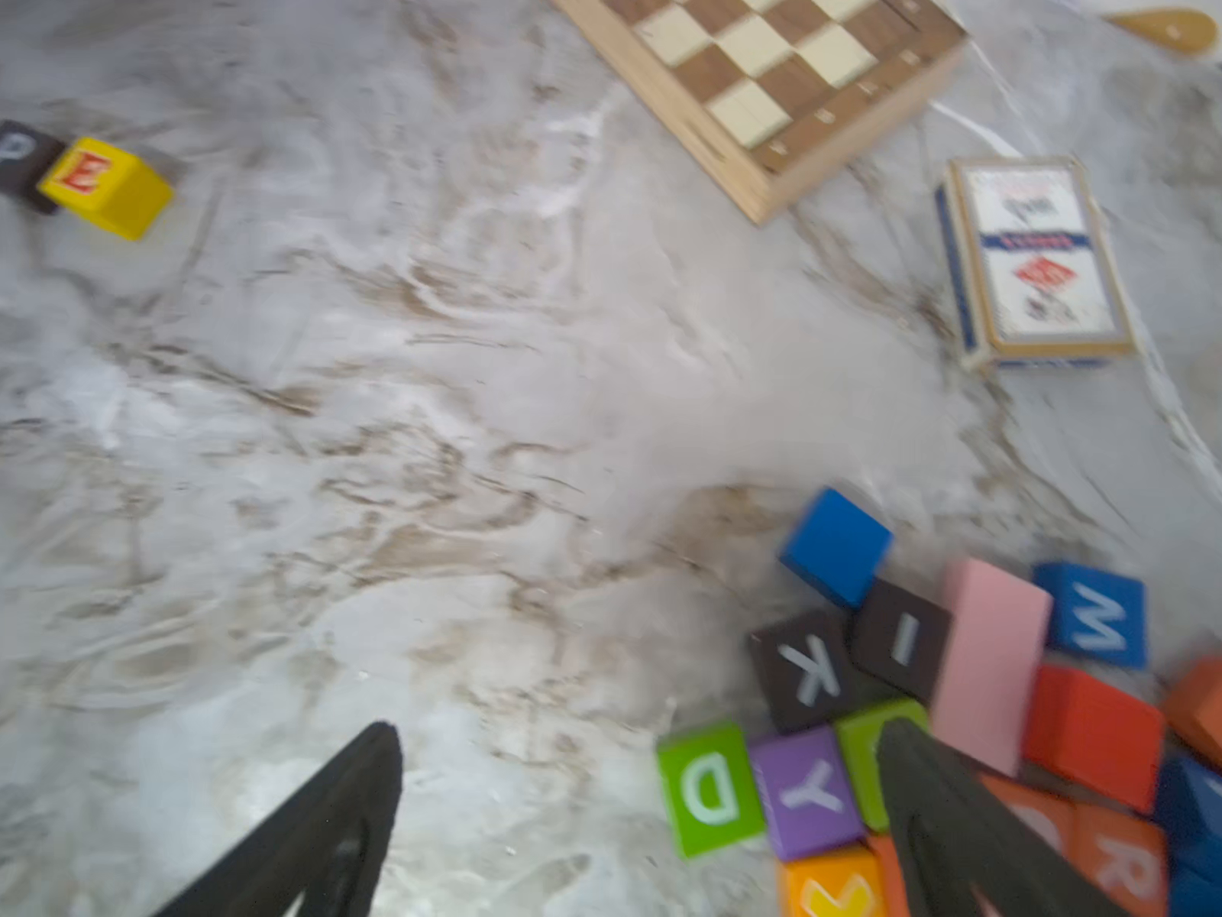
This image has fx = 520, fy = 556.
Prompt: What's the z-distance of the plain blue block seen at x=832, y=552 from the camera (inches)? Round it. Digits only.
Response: 7

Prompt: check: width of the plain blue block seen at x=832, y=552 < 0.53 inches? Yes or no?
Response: no

